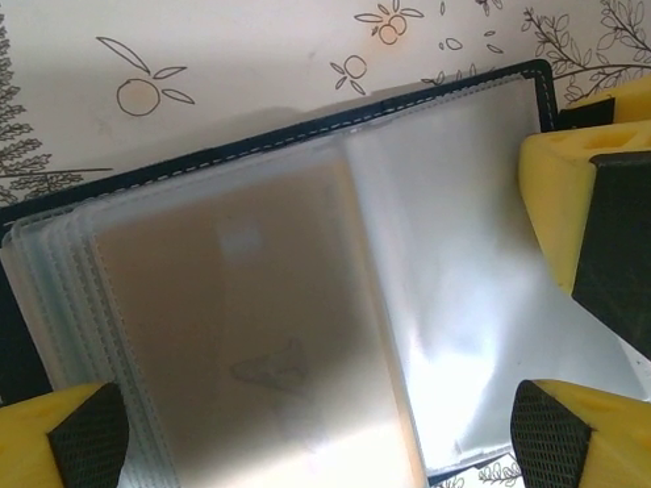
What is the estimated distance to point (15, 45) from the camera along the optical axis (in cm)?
9.4

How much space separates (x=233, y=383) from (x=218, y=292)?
0.069 feet

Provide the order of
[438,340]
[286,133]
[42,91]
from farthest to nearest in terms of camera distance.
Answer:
[438,340], [286,133], [42,91]

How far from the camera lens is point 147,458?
11.2 cm

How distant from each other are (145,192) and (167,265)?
16 mm

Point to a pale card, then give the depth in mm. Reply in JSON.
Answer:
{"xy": [238, 336], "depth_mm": 114}

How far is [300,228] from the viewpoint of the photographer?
0.117 metres

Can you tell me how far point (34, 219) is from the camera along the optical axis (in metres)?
0.099

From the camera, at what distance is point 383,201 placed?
128mm

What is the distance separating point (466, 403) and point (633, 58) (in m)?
0.122

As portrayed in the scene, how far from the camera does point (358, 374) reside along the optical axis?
12.7 centimetres

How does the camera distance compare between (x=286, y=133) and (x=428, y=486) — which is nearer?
(x=286, y=133)

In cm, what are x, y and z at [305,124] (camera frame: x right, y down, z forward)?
(-0.5, -2.8, 12.0)

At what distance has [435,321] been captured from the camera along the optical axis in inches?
5.47

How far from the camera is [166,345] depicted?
10.8 centimetres

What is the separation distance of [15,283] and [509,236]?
123 millimetres

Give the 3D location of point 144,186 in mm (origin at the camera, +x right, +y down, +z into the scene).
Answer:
(-38, -12, 105)

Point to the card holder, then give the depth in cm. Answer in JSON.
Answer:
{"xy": [437, 270], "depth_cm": 13.7}

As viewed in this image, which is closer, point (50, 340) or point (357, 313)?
point (50, 340)
